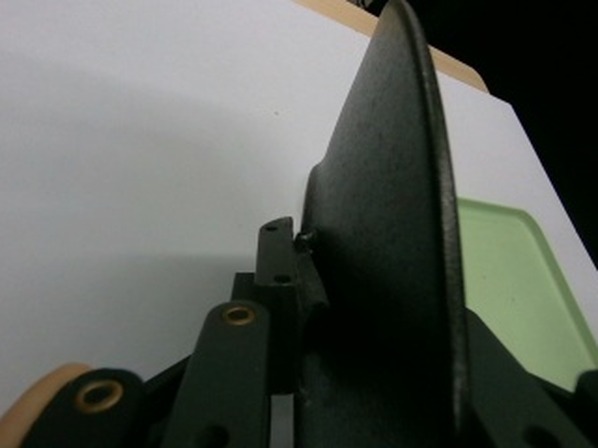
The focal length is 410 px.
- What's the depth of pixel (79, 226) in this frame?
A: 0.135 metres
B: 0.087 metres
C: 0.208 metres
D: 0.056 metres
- C: 0.208 metres
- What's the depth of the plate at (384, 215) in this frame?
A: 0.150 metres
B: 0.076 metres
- B: 0.076 metres
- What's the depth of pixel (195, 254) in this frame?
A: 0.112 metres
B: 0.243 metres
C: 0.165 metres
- B: 0.243 metres
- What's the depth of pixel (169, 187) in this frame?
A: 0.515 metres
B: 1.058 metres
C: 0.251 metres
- C: 0.251 metres
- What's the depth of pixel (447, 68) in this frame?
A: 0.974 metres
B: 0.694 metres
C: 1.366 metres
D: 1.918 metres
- B: 0.694 metres
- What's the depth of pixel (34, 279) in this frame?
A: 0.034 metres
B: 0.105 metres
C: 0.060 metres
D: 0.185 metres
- D: 0.185 metres
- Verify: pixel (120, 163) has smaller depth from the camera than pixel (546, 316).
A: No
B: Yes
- B: Yes
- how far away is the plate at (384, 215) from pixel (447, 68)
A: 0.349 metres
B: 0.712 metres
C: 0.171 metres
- B: 0.712 metres
